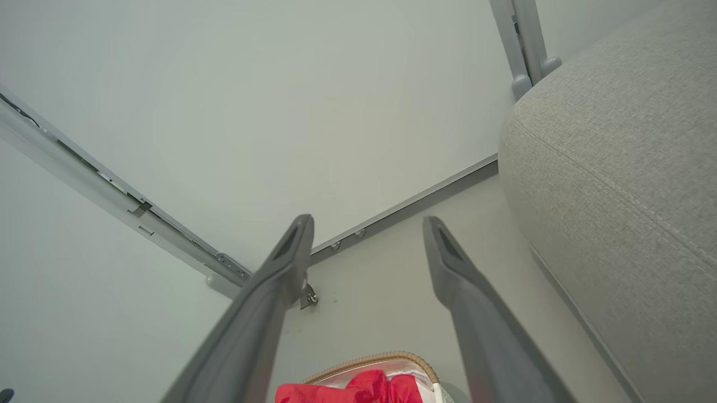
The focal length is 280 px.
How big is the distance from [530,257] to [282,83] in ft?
2.09

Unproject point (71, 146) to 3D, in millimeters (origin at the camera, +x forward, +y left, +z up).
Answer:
(621, 679, 127)

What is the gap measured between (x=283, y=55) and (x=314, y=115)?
137 mm

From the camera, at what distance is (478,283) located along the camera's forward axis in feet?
0.25

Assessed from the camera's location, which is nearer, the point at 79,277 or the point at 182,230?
the point at 79,277

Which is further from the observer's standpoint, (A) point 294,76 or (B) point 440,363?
(A) point 294,76

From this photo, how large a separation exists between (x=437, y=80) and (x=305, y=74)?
289 millimetres

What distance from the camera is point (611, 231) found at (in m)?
0.22

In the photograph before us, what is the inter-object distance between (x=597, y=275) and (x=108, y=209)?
2.947 feet

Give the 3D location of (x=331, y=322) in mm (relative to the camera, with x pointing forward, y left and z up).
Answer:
(740, 71, -330)

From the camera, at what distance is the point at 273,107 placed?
626 millimetres

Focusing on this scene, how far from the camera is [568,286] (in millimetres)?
334

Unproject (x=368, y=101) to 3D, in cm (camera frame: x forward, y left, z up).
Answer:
(62.7, -2.3, 22.6)

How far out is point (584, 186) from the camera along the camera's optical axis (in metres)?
0.25

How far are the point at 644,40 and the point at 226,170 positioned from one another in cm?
79.2

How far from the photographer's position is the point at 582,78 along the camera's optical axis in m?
0.30

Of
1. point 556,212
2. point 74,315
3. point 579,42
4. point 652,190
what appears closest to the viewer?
point 652,190

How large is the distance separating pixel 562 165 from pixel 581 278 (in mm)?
119

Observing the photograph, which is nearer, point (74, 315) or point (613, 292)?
point (613, 292)

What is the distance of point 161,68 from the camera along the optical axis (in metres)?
0.56

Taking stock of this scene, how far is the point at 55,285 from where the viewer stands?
0.49m

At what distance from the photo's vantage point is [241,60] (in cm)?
56.4

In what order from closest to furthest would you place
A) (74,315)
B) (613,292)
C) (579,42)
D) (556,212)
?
(613,292) < (556,212) < (74,315) < (579,42)
